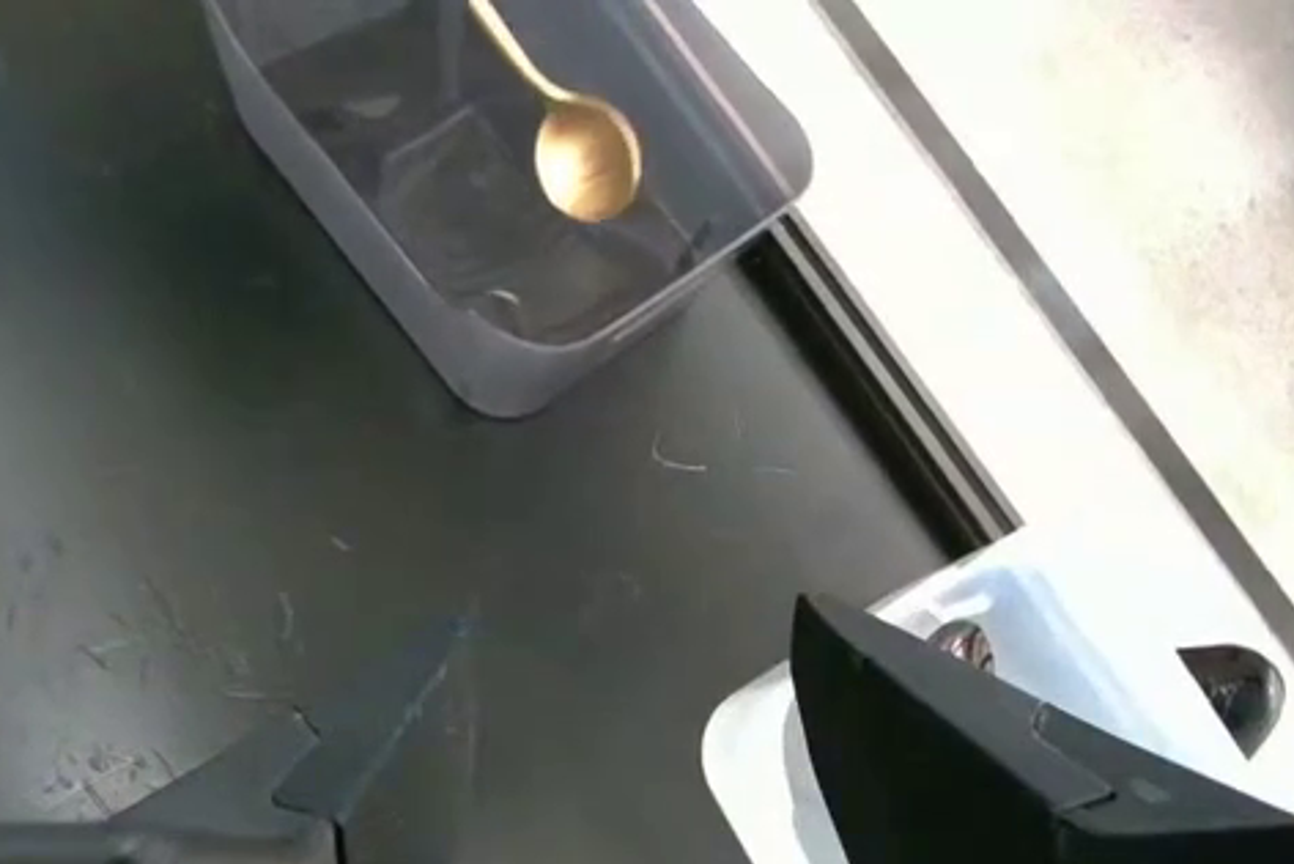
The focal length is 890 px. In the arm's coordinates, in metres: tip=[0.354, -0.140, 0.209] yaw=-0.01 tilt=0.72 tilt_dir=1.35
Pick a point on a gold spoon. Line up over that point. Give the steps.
Gold spoon: pixel (588, 141)
Spot straight below the gripper: (493, 744)
Offset right in the picture ≈ 0.016 m
Offset up in the picture ≈ 0.181 m
Picture right, in the arm's axes = (cos(yaw), sin(yaw)) = (cos(-0.01), sin(-0.01)) = (1.000, -0.010)
Picture up, in the arm's axes = (-sin(yaw), cos(yaw)) = (0.010, 1.000)
Move = offset right × picture right + offset up × picture up = 0.016 × (1.000, -0.010) + 0.181 × (0.010, 1.000) = (0.018, 0.181) m
New position = tip + move = (0.354, -0.140) + (0.018, 0.181) = (0.372, 0.041) m
Length of the move = √(0.018² + 0.181²) = 0.182 m
Lined up already (within 0.02 m)? 0.182 ≥ 0.02, so no
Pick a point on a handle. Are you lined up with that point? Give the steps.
Handle: pixel (533, 72)
Spot straight below the gripper: (493, 744)
Offset right in the picture ≈ 0.004 m
Offset up in the picture ≈ 0.267 m
Picture right, in the arm's axes = (cos(yaw), sin(yaw)) = (cos(-0.01), sin(-0.01)) = (1.000, -0.010)
Picture up, in the arm's axes = (-sin(yaw), cos(yaw)) = (0.010, 1.000)
Move = offset right × picture right + offset up × picture up = 0.004 × (1.000, -0.010) + 0.267 × (0.010, 1.000) = (0.007, 0.267) m
New position = tip + move = (0.354, -0.140) + (0.007, 0.267) = (0.361, 0.127) m
Length of the move = √(0.007² + 0.267²) = 0.267 m
Lined up (within 0.02 m)? 0.267 ≥ 0.02, so no
